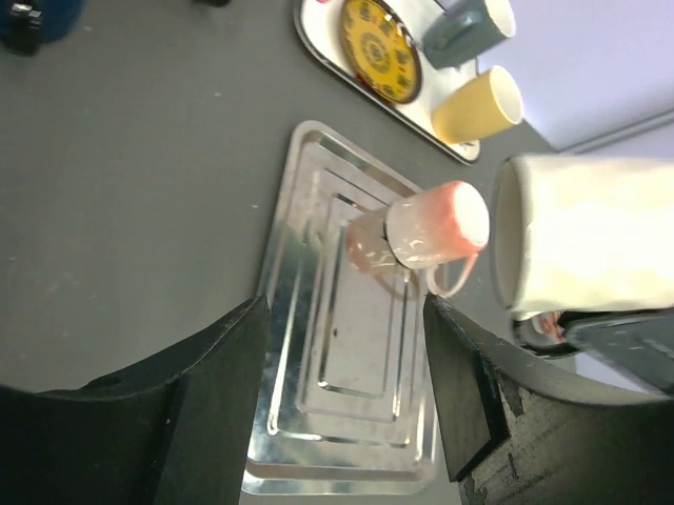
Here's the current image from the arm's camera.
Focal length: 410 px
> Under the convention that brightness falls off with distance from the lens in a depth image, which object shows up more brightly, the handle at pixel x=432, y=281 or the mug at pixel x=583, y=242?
the mug
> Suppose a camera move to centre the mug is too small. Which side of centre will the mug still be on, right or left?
right
